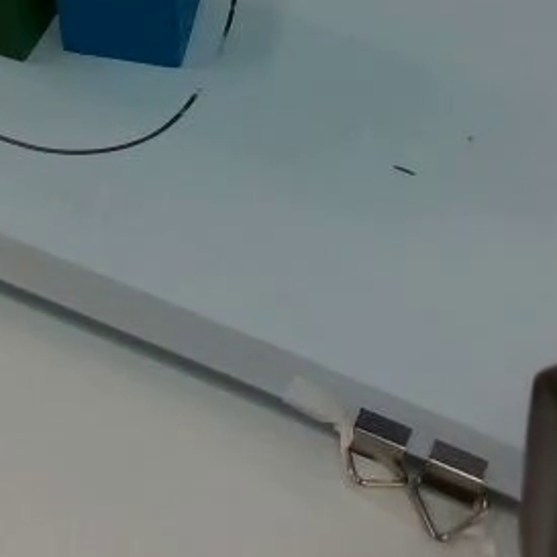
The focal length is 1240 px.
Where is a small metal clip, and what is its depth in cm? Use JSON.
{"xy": [451, 472], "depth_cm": 38.9}
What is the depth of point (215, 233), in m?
0.454
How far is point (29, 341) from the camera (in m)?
0.432
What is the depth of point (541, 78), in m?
0.500
